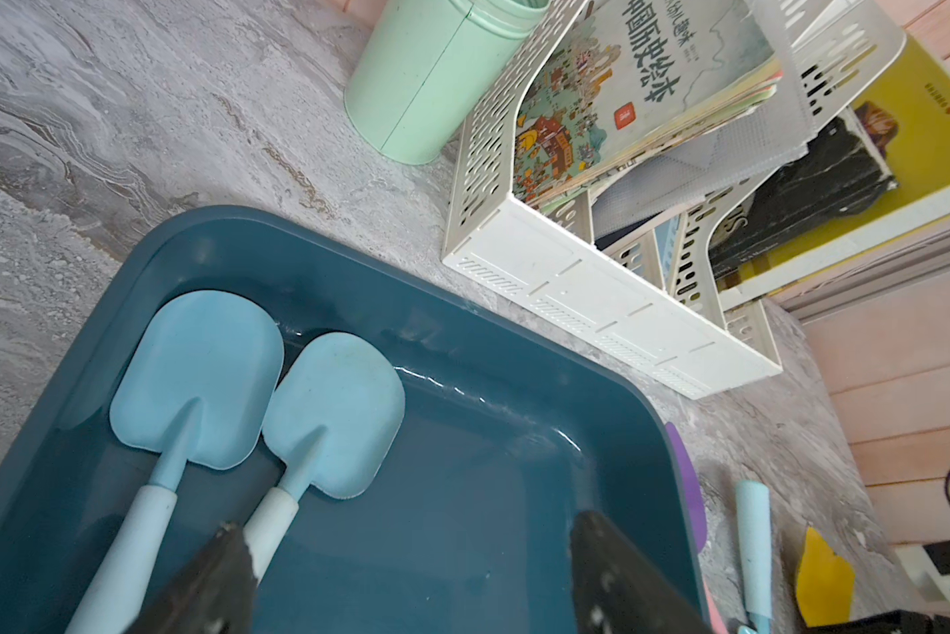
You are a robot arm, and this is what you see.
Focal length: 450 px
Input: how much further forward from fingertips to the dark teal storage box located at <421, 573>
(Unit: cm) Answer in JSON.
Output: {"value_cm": 9.6}
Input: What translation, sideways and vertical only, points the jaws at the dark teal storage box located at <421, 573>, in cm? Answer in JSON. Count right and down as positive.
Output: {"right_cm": 0.5, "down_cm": 16.9}
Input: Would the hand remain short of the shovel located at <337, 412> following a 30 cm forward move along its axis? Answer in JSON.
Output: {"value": false}
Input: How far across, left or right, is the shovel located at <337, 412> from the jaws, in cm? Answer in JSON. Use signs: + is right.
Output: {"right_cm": -4.4}
